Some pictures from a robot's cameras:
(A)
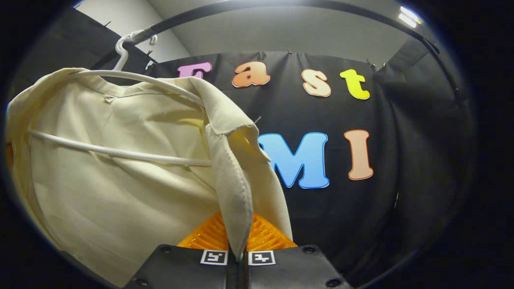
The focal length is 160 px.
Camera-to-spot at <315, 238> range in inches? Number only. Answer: 24.3
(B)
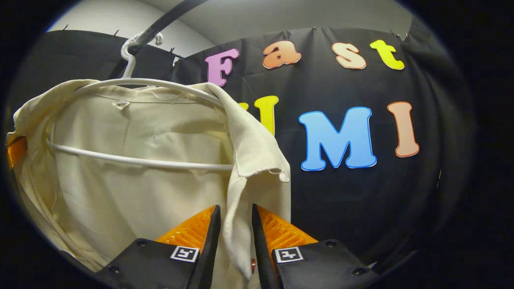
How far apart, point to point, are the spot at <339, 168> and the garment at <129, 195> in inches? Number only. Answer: 27.9
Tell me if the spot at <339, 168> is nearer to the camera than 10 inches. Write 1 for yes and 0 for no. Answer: 0
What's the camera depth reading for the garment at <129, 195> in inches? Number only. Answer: 4.8
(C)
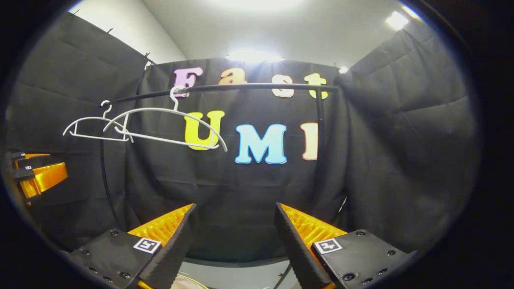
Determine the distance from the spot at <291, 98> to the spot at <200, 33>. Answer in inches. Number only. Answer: 87.5
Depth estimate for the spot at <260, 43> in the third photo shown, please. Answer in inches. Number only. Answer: 87.7
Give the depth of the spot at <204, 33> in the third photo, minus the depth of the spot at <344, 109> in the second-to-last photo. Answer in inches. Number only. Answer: 50.5
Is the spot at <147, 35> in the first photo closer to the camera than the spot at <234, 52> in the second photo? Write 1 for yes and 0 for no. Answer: 1
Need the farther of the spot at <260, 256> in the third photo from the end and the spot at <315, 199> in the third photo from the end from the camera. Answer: spot at <315, 199> in the third photo from the end
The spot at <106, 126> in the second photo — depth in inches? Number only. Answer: 4.5
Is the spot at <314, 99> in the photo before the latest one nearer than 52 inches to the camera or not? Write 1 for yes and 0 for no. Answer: 1
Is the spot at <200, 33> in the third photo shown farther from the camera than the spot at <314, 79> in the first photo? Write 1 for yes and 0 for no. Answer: 1
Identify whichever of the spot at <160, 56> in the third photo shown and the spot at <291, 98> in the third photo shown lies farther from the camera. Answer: spot at <160, 56> in the third photo shown
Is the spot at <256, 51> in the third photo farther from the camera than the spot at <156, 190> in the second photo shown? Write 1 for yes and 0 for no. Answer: 1
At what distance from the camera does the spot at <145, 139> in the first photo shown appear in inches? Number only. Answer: 5.9
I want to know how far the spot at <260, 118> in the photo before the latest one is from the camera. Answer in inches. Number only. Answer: 30.5
